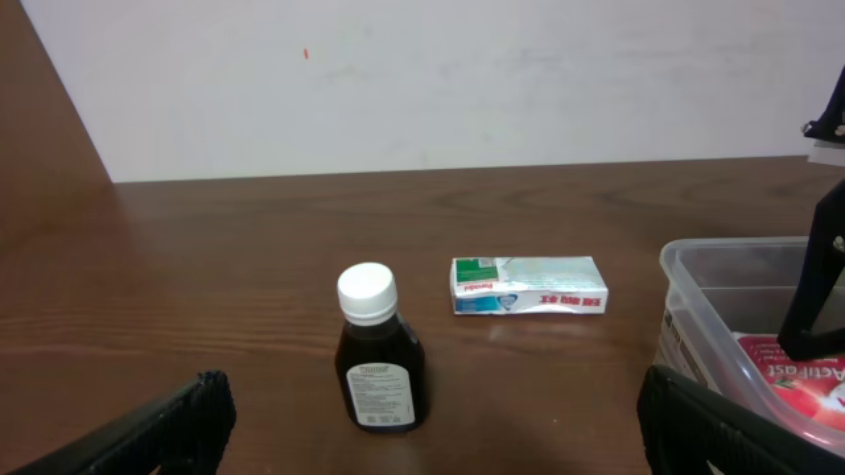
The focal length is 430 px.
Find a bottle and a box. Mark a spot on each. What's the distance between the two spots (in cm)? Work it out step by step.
Bottle: pixel (379, 356), depth ≈ 23.2 cm
Box: pixel (499, 285), depth ≈ 33.5 cm
Offset in the image plane ≈ 8.7 cm
Depth offset = 33.5 - 23.2 = 10.3 cm
Total distance = sqrt(offset in the image plane^2 + depth offset^2) = sqrt(8.7^2 + 10.3^2) = 13.5 cm
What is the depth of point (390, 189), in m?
0.563
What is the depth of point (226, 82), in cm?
56.0
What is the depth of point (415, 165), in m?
0.605
